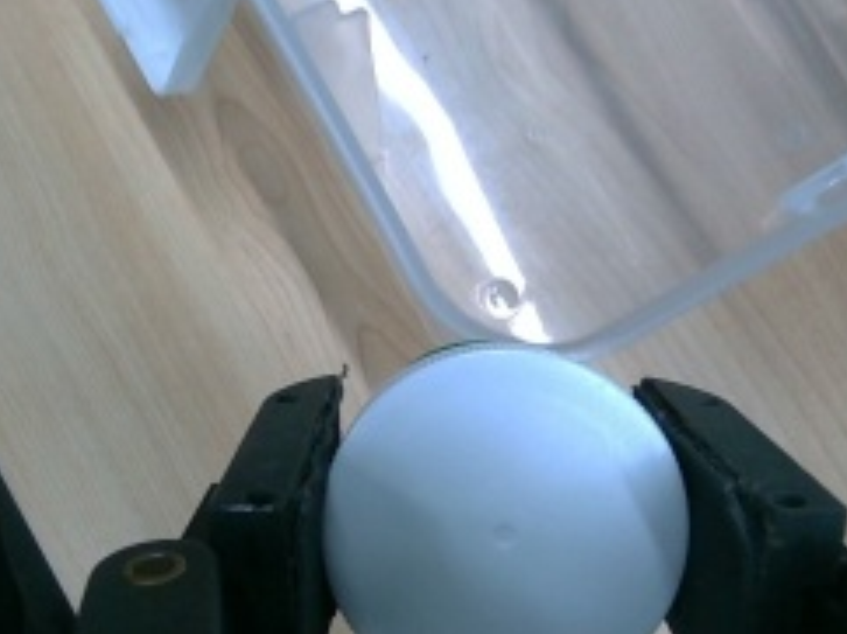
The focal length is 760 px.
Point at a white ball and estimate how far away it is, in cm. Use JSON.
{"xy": [509, 495], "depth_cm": 7.9}
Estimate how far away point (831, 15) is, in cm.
27.5
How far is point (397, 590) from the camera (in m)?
0.08
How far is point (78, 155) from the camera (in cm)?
27.1
